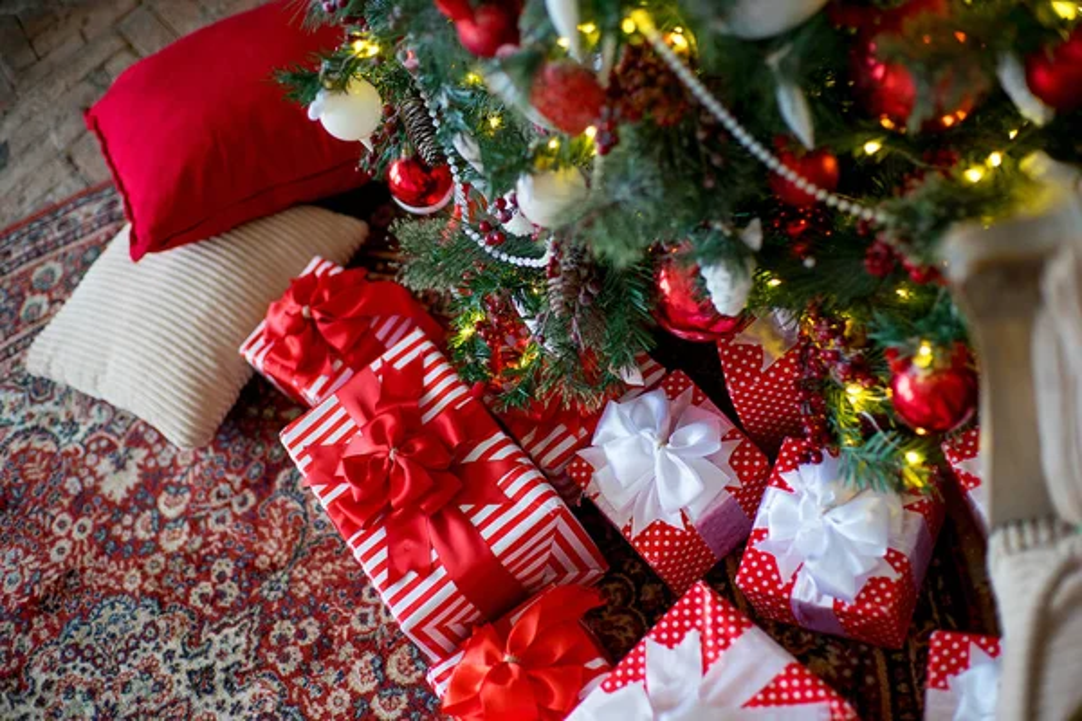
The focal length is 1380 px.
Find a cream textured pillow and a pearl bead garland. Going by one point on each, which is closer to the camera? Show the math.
Cream textured pillow: at (184, 319), depth: about 170.5 cm
Pearl bead garland: at (745, 134), depth: about 114.6 cm
Comparison: 114.6 < 170.5
Closer: pearl bead garland
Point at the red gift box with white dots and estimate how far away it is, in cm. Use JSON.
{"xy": [689, 541], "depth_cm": 150.0}
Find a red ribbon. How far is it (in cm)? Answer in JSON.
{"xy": [417, 483], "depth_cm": 149.7}
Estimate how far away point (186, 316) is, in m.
1.706
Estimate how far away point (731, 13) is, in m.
1.089
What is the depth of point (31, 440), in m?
1.824
